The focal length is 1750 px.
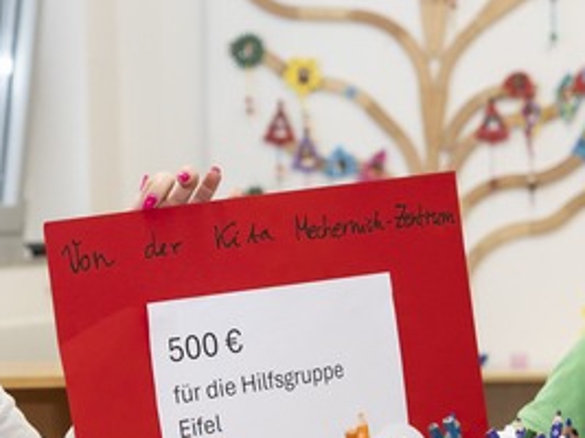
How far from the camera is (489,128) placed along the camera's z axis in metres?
4.36

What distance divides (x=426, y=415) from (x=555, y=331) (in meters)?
2.43

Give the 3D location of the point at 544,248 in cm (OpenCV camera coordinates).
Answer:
(62, 7, 434)

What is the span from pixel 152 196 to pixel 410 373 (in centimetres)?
36

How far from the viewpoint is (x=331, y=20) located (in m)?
4.47

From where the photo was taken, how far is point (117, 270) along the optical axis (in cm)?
183

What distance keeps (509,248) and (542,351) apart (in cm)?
27

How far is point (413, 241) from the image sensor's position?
1.97 m

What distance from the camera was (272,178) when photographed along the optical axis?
4.49 metres

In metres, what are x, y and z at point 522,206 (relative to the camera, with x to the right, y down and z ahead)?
(0.57, -0.03, 4.36)

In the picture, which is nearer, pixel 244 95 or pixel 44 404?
pixel 44 404

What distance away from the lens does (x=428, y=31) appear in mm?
4400

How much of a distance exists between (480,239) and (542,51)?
49 centimetres

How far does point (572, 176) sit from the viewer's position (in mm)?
4326

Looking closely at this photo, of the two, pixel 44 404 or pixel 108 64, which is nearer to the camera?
pixel 44 404

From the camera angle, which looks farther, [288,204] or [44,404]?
[44,404]

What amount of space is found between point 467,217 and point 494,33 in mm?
461

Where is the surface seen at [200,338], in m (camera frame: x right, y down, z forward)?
(-0.10, 0.13, 1.86)

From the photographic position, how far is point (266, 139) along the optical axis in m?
4.49

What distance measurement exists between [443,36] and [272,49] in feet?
1.45

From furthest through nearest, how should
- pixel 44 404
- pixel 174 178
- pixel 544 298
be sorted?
1. pixel 544 298
2. pixel 44 404
3. pixel 174 178

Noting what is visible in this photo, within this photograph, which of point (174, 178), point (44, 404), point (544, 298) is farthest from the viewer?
point (544, 298)

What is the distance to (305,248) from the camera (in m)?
1.92
